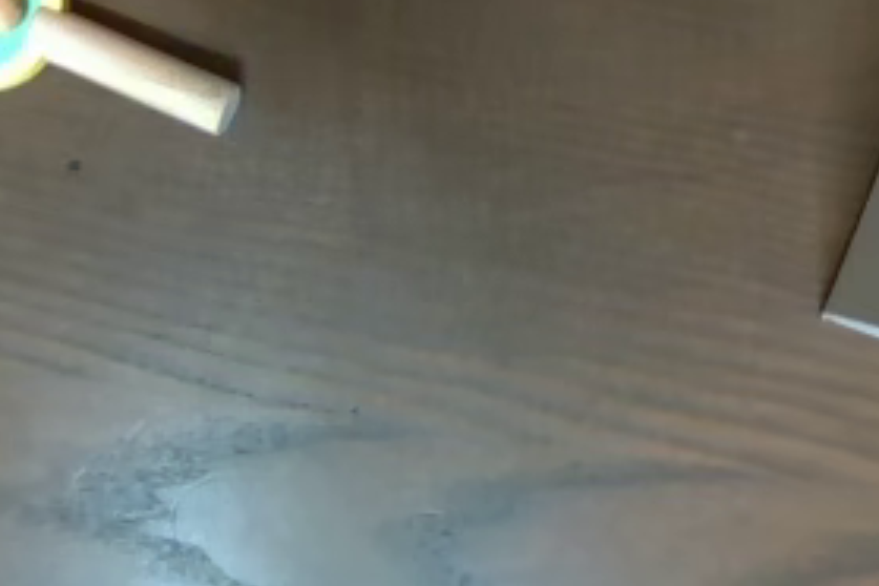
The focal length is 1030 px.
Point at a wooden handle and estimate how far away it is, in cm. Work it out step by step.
Position in the image: (105, 58)
Edges: (34, 26), (230, 112)
Span in pixels = sqrt((230 - 34)**2 + (112 - 26)**2) = 214 px
Actual span ~ 5.8 cm
Distance from the camera = focal length * actual span / span in pixels = 1030 * 5.8 / 214 = 27.9 cm
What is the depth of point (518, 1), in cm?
29.3
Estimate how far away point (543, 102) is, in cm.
29.6
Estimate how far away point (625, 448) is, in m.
0.30
